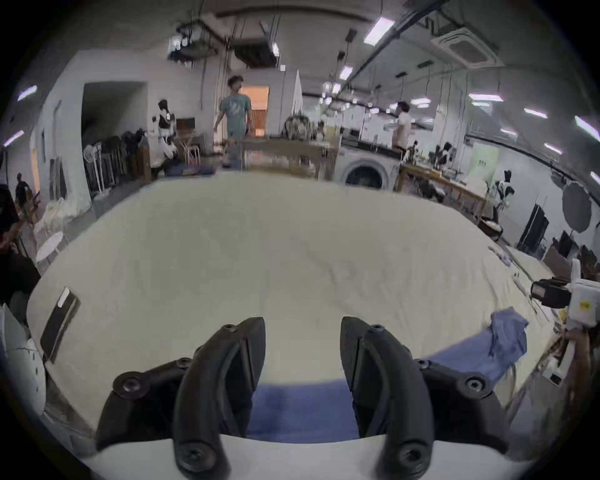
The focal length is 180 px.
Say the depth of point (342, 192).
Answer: 33.1 inches.
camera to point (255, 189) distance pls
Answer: 27.9 inches.
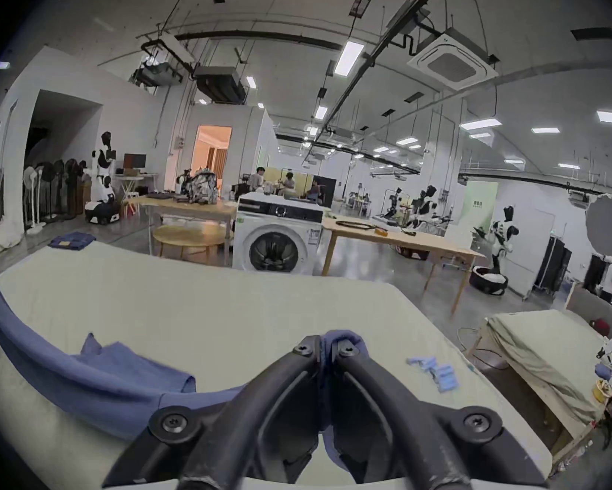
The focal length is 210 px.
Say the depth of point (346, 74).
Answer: 127.6 inches.
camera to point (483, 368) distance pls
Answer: 42.8 inches.
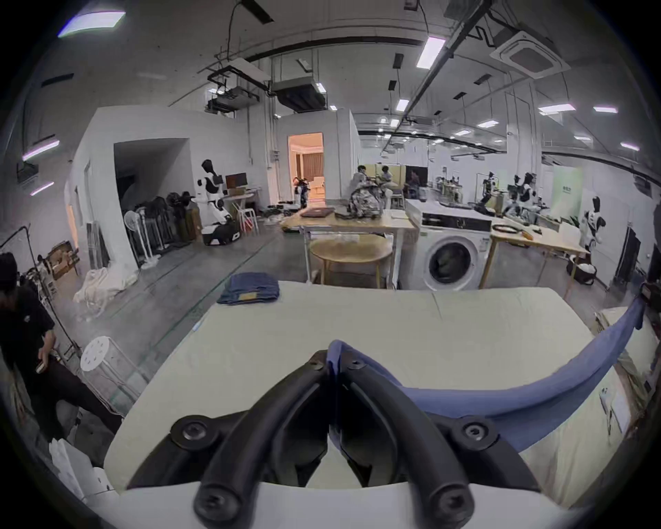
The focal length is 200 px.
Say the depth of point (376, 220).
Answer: 54.8 inches.
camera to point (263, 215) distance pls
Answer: 195.6 inches.
